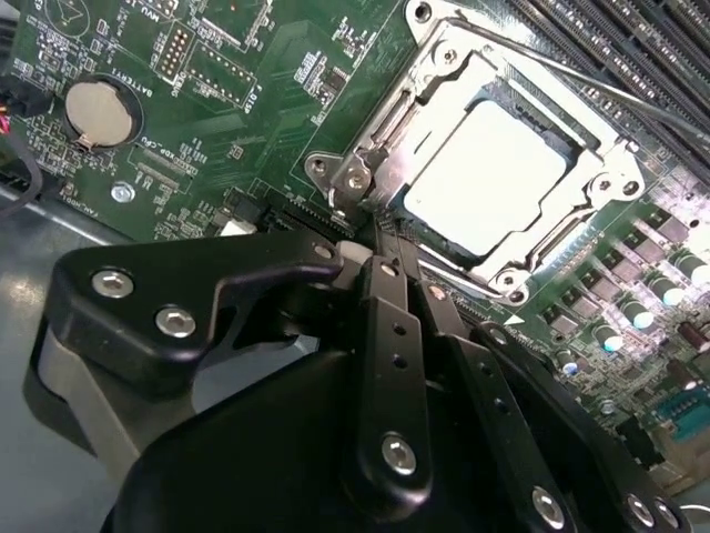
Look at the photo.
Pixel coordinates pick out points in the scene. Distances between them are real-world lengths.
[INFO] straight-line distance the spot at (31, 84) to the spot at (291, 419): 5.4 inches
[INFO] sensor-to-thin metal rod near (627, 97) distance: 5.4 inches
